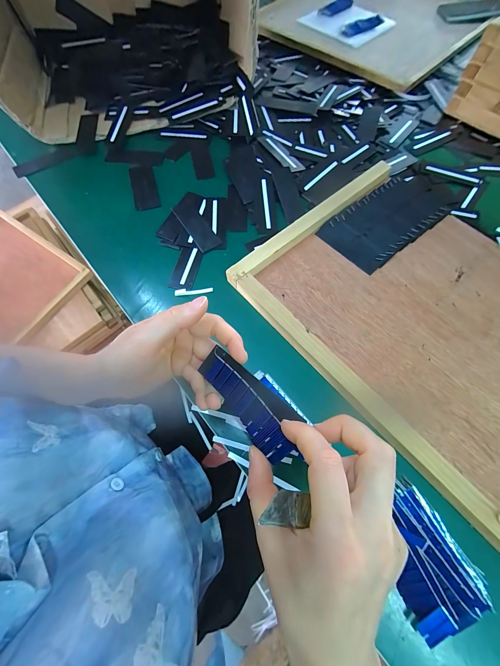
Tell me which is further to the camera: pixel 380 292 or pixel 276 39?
pixel 276 39

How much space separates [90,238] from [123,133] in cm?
22.8

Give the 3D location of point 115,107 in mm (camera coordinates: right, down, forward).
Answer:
(-237, -399, 468)

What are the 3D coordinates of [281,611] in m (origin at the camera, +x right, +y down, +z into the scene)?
(0.016, 0.145, 0.137)

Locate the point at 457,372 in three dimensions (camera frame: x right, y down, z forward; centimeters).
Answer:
(22.7, 4.3, 28.9)

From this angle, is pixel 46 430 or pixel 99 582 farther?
pixel 46 430

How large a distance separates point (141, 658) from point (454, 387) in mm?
333

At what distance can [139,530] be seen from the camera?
0.21 m

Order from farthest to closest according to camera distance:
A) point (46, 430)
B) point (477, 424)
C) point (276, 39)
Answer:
point (276, 39), point (477, 424), point (46, 430)

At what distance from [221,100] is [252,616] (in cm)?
125.2

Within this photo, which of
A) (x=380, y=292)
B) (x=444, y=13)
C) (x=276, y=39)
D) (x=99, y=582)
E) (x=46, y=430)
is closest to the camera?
(x=99, y=582)

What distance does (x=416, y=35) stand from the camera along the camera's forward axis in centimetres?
60.0

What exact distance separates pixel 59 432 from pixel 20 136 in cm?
74.4

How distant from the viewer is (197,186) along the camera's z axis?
16.00 inches

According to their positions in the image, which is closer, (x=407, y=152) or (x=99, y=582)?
(x=99, y=582)

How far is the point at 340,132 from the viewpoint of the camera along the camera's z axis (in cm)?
45.8

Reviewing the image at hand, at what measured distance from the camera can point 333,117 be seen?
472 mm

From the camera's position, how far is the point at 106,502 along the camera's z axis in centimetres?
23.1

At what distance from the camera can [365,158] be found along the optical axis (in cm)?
42.9

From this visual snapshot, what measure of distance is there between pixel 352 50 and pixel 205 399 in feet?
2.60

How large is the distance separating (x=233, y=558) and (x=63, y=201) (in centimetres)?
62.9

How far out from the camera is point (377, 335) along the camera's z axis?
0.31m

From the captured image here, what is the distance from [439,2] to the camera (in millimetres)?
661
